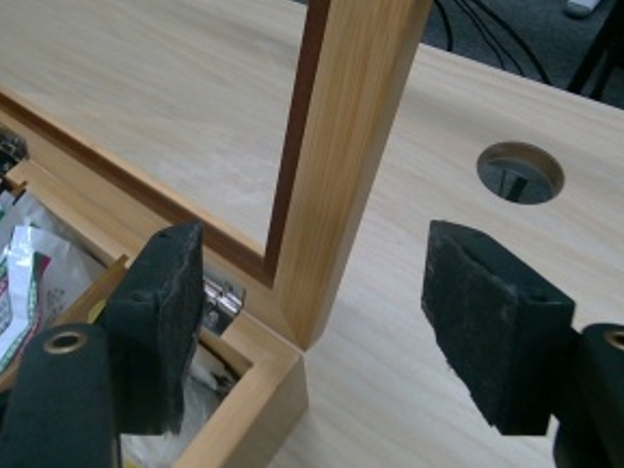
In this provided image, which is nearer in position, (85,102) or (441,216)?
(441,216)

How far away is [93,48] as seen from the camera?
38.0cm

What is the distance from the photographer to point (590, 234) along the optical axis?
0.270 m

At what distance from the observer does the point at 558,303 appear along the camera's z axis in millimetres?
72

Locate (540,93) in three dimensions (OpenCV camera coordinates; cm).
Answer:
(15.7, -9.7, 33.3)

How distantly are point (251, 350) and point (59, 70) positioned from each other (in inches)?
12.90

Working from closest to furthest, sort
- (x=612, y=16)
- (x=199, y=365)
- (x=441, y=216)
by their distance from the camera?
(x=199, y=365), (x=441, y=216), (x=612, y=16)

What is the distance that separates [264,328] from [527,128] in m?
0.241

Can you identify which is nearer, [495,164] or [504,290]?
[504,290]

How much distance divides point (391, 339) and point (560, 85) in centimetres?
126.7

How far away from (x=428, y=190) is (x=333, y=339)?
0.111 metres

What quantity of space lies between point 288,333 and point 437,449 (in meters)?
0.101

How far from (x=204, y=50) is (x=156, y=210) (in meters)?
0.244

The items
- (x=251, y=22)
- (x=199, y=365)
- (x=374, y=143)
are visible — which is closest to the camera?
(x=374, y=143)

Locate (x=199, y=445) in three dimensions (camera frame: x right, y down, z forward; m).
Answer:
(-0.035, 0.065, 0.143)

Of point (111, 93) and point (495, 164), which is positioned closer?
point (495, 164)

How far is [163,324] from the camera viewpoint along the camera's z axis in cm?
7.0

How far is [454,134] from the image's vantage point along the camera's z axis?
31.4 cm

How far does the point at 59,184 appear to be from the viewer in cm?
20.1

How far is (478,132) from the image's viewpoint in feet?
1.032

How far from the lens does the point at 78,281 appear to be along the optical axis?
0.627 ft

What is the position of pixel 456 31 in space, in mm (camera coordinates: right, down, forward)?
(424, -600, 1407)

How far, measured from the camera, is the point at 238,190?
292 mm
